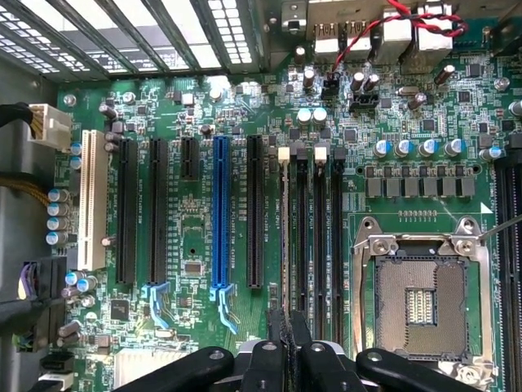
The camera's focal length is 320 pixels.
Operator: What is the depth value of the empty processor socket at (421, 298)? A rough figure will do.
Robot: 18 centimetres
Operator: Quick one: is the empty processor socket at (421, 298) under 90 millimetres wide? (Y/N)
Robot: Y
